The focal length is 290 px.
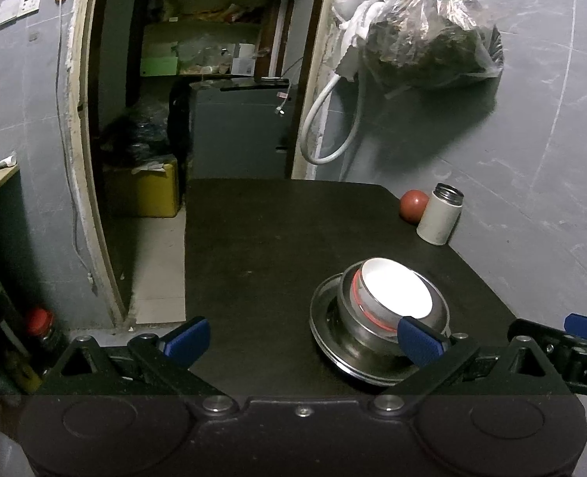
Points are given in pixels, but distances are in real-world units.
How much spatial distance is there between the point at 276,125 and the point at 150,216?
42.72 inches

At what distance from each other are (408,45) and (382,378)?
1.678 ft

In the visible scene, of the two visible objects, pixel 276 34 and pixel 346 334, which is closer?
pixel 346 334

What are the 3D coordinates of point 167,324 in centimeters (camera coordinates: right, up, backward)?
(-54.4, -36.6, -114.0)

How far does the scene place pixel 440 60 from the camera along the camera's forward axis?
0.379m

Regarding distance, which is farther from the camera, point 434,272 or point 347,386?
point 434,272

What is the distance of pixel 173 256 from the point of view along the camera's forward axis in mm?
1508

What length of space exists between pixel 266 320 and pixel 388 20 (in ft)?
1.756

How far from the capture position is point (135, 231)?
5.307ft

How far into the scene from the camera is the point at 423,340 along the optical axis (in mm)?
113

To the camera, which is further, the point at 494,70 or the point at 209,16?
the point at 209,16

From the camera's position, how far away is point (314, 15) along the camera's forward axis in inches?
28.91

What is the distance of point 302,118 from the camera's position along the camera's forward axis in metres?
0.886

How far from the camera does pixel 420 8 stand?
1.183ft

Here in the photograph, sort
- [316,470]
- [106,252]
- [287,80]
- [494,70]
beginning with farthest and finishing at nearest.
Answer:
[287,80], [106,252], [494,70], [316,470]

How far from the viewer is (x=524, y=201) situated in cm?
36.7

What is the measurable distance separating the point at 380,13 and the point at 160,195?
1.599 meters

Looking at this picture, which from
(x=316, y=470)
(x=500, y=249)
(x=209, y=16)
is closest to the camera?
(x=316, y=470)

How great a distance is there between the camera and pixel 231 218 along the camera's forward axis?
48.6 centimetres

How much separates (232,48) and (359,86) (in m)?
1.447

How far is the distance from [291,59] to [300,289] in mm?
1498

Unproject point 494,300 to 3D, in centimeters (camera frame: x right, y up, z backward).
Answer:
(34.3, -10.3, -40.5)

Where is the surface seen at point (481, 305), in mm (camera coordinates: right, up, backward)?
(300, -106, -389)
